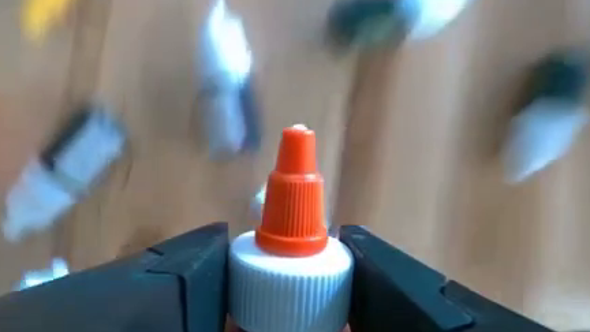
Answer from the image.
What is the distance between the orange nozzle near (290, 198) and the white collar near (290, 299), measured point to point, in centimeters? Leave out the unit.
1.9
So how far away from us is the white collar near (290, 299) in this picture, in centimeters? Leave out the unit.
8.2
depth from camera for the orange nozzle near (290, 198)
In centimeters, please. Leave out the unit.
8.9
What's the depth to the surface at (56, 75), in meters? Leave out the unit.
0.143
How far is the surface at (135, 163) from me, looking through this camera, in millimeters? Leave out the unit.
150
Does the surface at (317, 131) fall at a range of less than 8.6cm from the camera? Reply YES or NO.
NO
